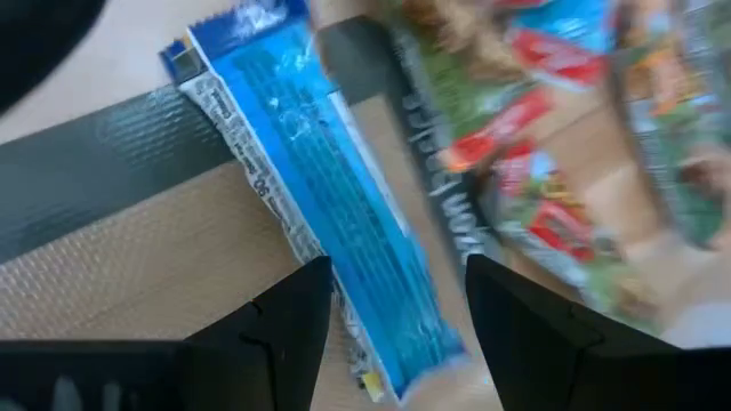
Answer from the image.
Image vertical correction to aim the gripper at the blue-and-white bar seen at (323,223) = Up
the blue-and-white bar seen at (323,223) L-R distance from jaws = Left by 2.2 centimeters
